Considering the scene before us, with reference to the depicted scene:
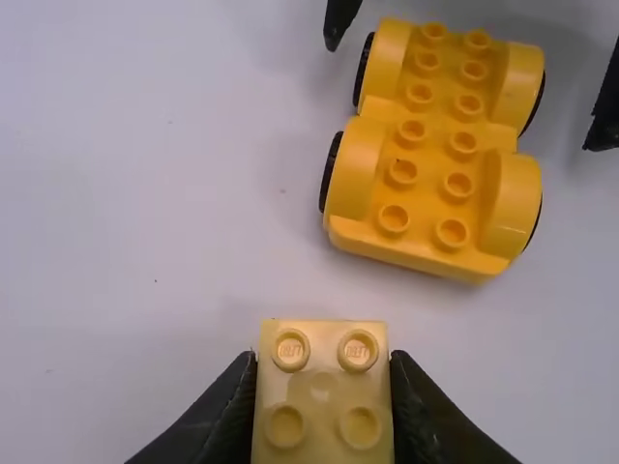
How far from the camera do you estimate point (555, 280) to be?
12.3 cm

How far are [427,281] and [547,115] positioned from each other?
0.093m

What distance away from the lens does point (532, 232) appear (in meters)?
0.104

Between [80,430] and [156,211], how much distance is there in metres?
0.068

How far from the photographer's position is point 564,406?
10.7 cm

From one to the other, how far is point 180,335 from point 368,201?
0.225 ft

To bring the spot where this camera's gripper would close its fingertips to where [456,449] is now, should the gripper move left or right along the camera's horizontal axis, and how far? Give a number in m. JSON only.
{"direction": "right", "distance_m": 0.019}

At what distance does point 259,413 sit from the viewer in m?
0.085

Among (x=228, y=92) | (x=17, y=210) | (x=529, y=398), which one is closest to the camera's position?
(x=529, y=398)

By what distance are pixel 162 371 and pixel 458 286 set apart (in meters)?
0.094

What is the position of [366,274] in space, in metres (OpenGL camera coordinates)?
(0.016, -0.012, -0.122)

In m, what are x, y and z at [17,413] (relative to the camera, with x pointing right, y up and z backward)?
(-0.082, -0.049, -0.103)

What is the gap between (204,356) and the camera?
0.110 metres

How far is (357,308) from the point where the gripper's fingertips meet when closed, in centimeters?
2.8

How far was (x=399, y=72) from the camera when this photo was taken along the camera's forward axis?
12.5 cm

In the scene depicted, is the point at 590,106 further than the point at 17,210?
Yes

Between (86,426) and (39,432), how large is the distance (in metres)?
0.012

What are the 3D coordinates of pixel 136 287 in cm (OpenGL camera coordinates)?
(-5.7, -1.6, -11.9)

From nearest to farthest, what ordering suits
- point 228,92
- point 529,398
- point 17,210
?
point 529,398, point 17,210, point 228,92

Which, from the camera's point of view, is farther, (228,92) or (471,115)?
(228,92)

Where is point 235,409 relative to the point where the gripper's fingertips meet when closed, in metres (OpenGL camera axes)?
(-0.016, 0.002, 0.024)

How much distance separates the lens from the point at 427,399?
0.220ft

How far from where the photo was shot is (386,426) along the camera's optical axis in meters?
0.084

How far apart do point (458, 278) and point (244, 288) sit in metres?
0.065

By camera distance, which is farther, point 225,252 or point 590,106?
point 590,106

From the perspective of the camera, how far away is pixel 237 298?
4.65 inches

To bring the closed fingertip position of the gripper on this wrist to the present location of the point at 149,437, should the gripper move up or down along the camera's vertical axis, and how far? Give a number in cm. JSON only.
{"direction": "down", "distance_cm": 2.0}
